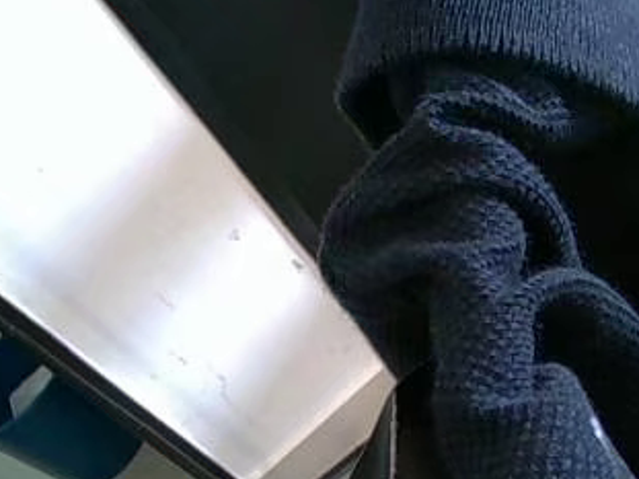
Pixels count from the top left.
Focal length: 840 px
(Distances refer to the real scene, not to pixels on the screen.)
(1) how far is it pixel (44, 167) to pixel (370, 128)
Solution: Roughly 38.5 in.
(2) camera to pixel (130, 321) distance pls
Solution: Roughly 44.5 in.
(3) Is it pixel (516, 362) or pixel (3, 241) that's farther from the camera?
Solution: Pixel (3, 241).
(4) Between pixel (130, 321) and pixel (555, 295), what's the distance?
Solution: Roughly 42.8 in.
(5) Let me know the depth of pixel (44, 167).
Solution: Roughly 40.6 in.
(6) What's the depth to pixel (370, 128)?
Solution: Roughly 4.4 in.
